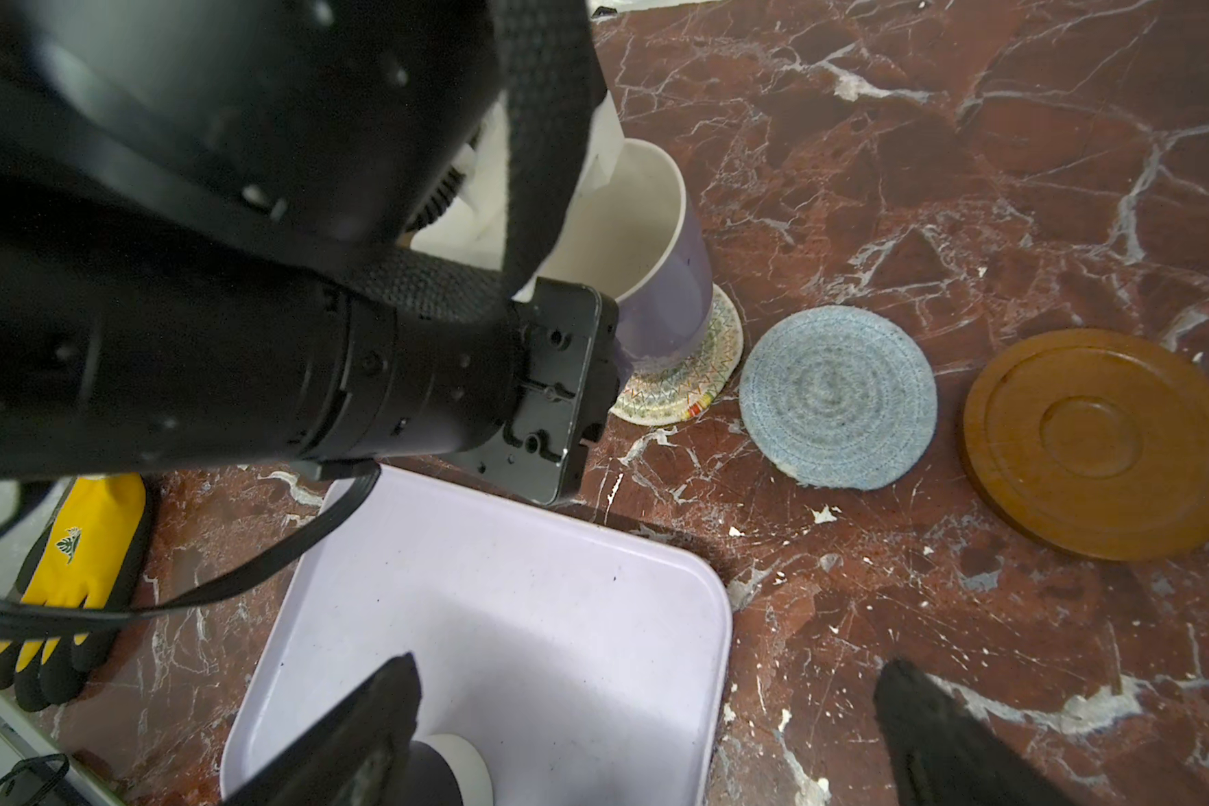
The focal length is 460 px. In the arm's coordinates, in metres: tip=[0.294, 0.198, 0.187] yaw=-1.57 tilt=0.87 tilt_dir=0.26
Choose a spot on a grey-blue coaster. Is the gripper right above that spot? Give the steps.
Grey-blue coaster: at (838, 387)
Where the gripper would land: (739, 635)
Offset right in the picture ~ 0.067 m
Offset up in the picture ~ 0.126 m
Picture right, in the arm's axes = (cos(yaw), sin(yaw)) = (cos(-1.57), sin(-1.57)) = (0.001, -1.000)
Picture up, in the arm's axes = (-sin(yaw), cos(yaw)) = (1.000, 0.001)
Move = offset right * picture right + offset up * picture up = 0.067 * (0.001, -1.000) + 0.126 * (1.000, 0.001) = (0.126, -0.067) m
Target = tip + move = (0.294, 0.198) + (0.126, -0.067) = (0.420, 0.131) m
Length of the move = sqrt(0.126**2 + (-0.067)**2) = 0.143 m
Lined up (within 0.02 m)? 0.143 >= 0.02, so no
